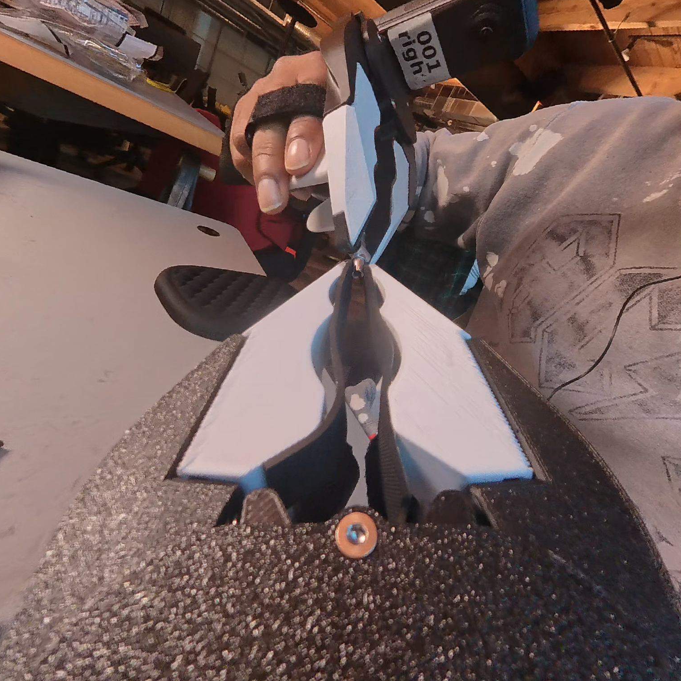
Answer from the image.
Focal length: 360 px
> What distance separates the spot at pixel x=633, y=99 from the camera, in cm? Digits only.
27.4
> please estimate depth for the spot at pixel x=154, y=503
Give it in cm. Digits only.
6.5
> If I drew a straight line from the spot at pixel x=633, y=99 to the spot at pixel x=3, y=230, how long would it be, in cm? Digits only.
57.1
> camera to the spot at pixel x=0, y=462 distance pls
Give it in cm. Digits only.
18.6
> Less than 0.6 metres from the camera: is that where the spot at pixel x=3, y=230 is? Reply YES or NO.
YES
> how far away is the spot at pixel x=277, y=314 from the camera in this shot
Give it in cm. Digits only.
10.6
